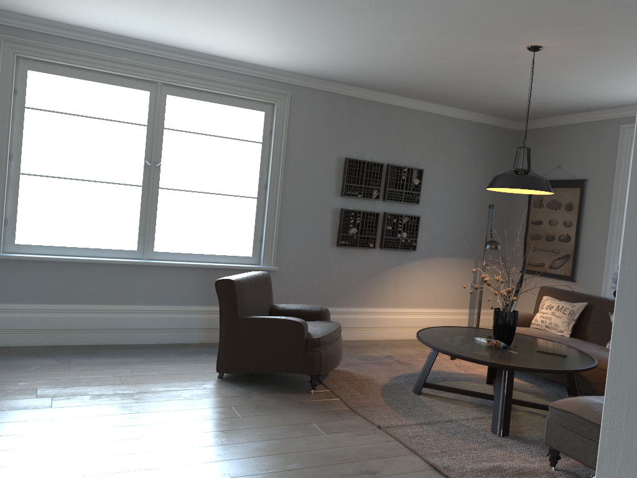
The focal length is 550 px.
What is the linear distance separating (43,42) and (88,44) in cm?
36

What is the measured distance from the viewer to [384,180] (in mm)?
6191

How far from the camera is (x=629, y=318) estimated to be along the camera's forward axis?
1228 millimetres

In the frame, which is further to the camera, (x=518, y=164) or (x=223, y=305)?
(x=518, y=164)

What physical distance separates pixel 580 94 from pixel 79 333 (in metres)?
5.18

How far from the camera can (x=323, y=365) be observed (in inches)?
163

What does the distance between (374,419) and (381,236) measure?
2808mm

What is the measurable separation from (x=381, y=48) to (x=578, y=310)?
120 inches

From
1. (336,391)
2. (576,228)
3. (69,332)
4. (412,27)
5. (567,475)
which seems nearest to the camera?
(567,475)

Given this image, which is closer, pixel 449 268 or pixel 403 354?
pixel 403 354

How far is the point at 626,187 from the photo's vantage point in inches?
222

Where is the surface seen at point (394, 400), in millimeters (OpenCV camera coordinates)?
(568, 1241, 4148)

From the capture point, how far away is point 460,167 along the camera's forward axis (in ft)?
21.8

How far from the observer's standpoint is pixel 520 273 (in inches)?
268

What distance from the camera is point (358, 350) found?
18.6 ft

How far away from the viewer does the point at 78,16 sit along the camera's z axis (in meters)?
4.39

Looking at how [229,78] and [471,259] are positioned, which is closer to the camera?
[229,78]

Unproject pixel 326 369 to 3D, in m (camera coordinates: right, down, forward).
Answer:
(0.06, 1.02, 4.20)

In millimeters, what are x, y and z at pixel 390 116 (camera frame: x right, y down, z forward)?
(802, -1325, 6160)

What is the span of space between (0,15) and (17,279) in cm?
216

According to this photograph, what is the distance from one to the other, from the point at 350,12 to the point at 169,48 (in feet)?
6.64

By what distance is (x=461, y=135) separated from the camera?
662 centimetres

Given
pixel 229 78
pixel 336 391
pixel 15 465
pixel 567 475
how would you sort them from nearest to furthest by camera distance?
pixel 15 465 → pixel 567 475 → pixel 336 391 → pixel 229 78
